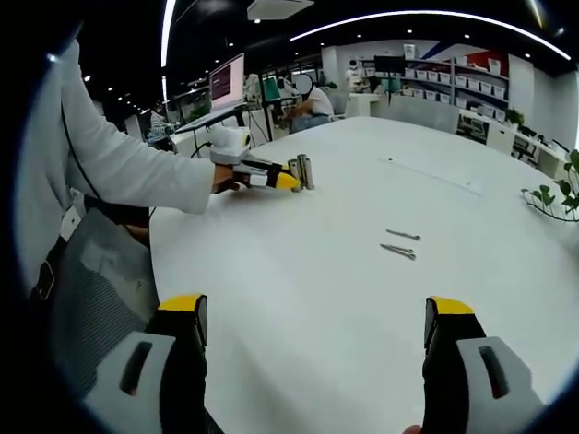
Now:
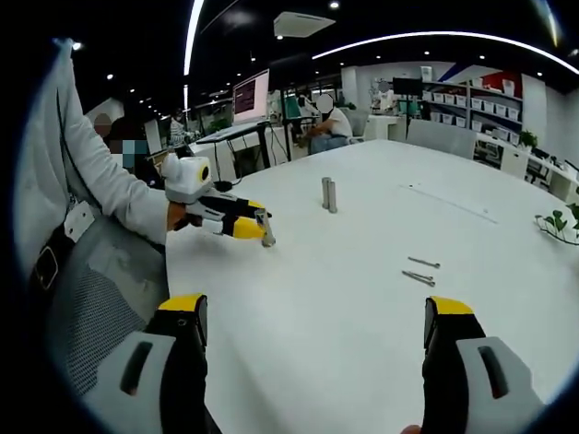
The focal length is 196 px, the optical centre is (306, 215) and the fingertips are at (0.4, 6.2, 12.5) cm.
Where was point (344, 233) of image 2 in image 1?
[322, 210]
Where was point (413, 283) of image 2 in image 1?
[392, 256]
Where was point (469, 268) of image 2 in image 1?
[452, 241]
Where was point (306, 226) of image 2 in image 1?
[284, 205]
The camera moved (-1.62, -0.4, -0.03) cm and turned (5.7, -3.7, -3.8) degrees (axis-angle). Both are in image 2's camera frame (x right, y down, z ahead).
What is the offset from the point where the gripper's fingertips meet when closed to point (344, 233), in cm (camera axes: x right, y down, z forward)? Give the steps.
Match in image 1: (322, 210)
Lens distortion: small
Corrected for the turn = (322, 210) rotated by (-5.7, 3.7, 3.8) degrees = (335, 231)
Parallax in x = 335 - 344 = -9 px, too small to triangulate
Estimated depth ~ 33.2 cm
Right of the camera ~ 6.6 cm
Down from the camera ~ 3.1 cm
From the fingertips = (right, down, depth) - fingertips = (6.6, 3.1, 33.2) - (0.4, 6.2, 12.5) = (6.2, -3.1, 20.7) cm
Between the fingers? no
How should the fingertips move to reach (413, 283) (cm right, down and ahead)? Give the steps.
Match in image 1: (392, 256)
Lens distortion: too large to triangulate
Estimated depth ~ 21.8 cm
Right of the camera ~ 14.1 cm
Down from the camera ~ 8.9 cm
From the fingertips = (right, down, depth) - fingertips = (14.1, 8.9, 21.8) - (0.4, 6.2, 12.5) = (13.7, 2.7, 9.3) cm
Between the fingers? no
